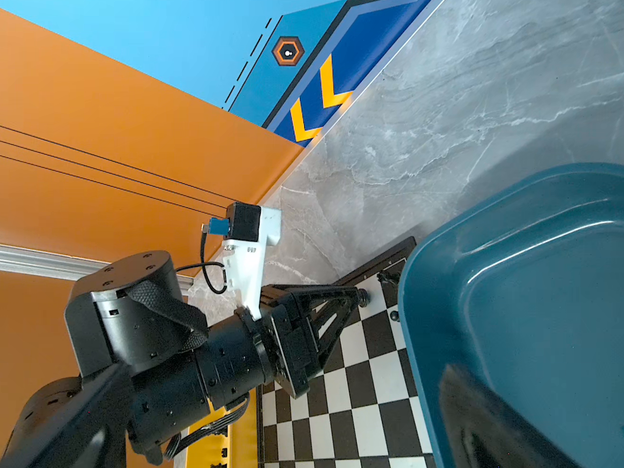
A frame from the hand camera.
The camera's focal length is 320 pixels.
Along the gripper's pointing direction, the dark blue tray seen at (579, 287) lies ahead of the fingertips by 10 cm.
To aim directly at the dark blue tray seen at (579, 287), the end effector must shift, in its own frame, down.
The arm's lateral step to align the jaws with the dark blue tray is 20 cm to the right.
